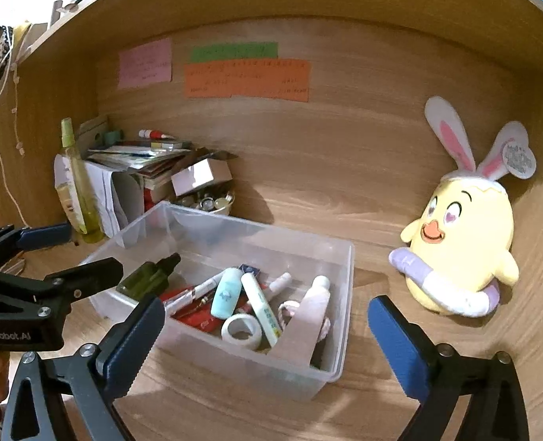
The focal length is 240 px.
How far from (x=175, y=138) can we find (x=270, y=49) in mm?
229

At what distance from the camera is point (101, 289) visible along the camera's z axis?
0.374ft

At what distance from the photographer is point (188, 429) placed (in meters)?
0.139

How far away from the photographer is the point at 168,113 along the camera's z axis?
0.386 metres

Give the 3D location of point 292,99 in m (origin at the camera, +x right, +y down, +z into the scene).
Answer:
(0.031, -0.175, 0.324)

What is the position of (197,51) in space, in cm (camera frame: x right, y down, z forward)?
(-11.9, -28.1, 31.8)

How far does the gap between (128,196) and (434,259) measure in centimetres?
41.2

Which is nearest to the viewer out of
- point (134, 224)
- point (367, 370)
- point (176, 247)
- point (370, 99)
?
point (367, 370)

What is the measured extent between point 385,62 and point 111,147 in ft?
1.494

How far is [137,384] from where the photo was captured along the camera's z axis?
16.6cm

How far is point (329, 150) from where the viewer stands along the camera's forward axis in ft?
1.129

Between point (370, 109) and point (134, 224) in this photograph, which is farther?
point (370, 109)

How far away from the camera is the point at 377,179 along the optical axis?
340 millimetres

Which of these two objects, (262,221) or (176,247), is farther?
(262,221)

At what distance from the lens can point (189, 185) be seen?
0.351 metres

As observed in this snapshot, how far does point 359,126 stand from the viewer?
1.030 feet

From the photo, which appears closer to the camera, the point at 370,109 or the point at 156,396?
the point at 156,396

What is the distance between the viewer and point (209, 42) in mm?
307

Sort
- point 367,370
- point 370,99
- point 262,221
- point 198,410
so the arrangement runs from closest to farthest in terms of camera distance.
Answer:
point 198,410
point 367,370
point 370,99
point 262,221

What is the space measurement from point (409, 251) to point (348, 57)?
0.879 feet

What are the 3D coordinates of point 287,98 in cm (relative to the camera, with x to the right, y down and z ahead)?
(2.5, -17.8, 32.4)

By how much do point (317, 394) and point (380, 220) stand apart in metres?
0.280

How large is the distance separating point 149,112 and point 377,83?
1.298ft
